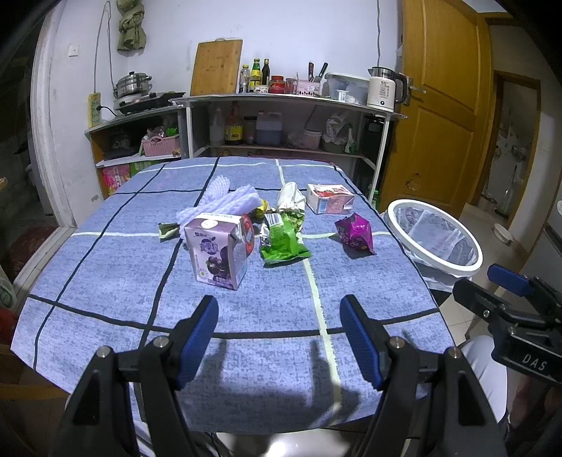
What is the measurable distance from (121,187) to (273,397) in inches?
21.62

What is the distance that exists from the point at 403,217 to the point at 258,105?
1.139 m

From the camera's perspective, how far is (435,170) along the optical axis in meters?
1.100

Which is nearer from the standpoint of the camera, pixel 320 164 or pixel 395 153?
pixel 320 164

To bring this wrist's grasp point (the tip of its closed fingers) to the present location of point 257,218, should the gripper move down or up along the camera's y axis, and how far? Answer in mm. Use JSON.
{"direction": "up", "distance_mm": 70}

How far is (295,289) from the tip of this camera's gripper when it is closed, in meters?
0.099

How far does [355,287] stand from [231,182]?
34.3 cm

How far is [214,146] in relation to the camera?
1218mm

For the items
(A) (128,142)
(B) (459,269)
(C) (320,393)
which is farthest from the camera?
(A) (128,142)

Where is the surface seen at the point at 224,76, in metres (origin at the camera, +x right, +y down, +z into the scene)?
(-0.337, -1.037, 1.039)

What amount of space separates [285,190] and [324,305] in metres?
0.203

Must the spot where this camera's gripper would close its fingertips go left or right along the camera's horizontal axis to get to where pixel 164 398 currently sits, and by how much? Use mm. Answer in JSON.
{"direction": "left", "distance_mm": 33}

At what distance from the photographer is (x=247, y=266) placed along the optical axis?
24.6 centimetres

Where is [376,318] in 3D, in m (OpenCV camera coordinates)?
(0.101, 0.079, 0.196)

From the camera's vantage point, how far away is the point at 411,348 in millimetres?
66

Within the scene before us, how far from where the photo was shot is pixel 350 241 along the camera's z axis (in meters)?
0.273

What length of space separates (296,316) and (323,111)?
1417 mm

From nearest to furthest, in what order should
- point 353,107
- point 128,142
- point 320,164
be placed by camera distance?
point 320,164, point 353,107, point 128,142

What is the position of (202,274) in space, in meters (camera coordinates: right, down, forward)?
(-0.082, 0.036, 0.223)

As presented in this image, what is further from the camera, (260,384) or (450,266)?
(450,266)

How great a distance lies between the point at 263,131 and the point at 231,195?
3.653 feet

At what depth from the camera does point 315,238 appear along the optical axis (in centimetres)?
30.7

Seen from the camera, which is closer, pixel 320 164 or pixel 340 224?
pixel 340 224

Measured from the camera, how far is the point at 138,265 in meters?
0.234

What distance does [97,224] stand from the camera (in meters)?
0.296

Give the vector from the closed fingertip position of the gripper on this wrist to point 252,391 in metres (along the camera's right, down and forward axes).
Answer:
(-0.020, 0.081, 0.006)

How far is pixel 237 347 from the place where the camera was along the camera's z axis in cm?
16.9
